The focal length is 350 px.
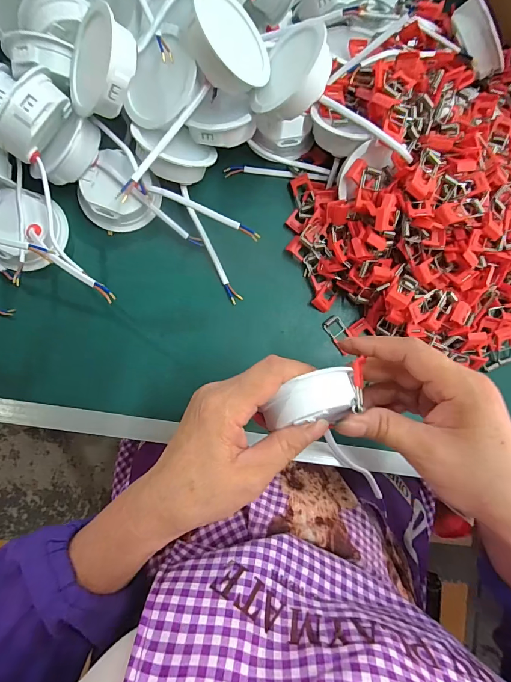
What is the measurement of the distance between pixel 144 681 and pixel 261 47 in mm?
420

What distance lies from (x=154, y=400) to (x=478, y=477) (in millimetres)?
245

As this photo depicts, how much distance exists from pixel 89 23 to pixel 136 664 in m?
0.41

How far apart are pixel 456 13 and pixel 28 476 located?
1.30 meters

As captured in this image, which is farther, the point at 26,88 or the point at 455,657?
the point at 26,88

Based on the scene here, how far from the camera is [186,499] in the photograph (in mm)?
192

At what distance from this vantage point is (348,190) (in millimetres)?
313

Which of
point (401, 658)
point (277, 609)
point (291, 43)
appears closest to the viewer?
point (401, 658)

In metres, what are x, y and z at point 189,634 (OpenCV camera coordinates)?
(-0.034, 0.153, 0.182)

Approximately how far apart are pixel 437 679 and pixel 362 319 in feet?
0.81

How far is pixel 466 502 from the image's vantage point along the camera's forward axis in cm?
19.0

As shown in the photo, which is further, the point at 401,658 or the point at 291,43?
the point at 291,43

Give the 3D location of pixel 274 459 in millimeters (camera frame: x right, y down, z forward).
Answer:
(11, 70, 206)

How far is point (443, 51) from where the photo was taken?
320mm

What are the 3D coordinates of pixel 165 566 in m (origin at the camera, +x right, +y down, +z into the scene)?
(-0.058, 0.147, 0.227)

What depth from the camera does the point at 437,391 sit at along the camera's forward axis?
0.660 feet

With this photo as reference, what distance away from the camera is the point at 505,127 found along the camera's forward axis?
1.044 ft

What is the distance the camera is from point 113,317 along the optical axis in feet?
1.04

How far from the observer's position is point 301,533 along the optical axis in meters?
0.29

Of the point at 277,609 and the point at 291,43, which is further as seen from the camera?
the point at 291,43

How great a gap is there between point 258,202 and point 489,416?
0.26 m

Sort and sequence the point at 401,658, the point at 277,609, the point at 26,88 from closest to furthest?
the point at 401,658 < the point at 277,609 < the point at 26,88

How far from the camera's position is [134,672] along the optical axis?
16.7cm
